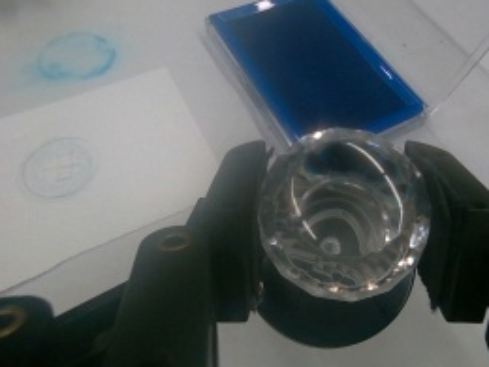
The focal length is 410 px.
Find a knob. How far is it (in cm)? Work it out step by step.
Pixel: (341, 211)
Opposite edges: (333, 300), (354, 130)
Apparent span = √((354 − 333)² + (300 − 130)²) = 171 px
Physical span ≈ 3.7 cm
Distance = focal length × physical span / apparent span = 410 × 3.7 / 171 = 8.9 cm
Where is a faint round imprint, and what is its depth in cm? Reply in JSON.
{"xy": [53, 166], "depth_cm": 22.3}
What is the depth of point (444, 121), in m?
0.261
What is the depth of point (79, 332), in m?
0.063
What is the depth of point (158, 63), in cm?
27.0
